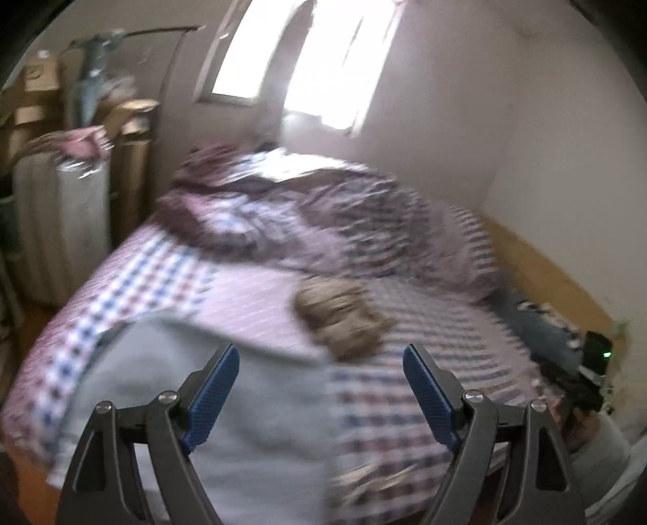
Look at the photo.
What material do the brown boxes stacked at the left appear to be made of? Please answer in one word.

Cardboard

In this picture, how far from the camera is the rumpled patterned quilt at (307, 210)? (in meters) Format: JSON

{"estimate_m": 0.951}

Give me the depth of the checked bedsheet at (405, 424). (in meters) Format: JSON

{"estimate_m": 0.400}

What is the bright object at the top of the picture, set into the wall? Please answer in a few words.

A window

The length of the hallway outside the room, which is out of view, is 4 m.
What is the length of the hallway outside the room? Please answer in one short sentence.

The hallway is 4 m long.

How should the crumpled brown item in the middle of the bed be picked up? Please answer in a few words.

Pinch a raised fold gently

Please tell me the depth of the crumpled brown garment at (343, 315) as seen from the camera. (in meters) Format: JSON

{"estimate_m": 0.559}

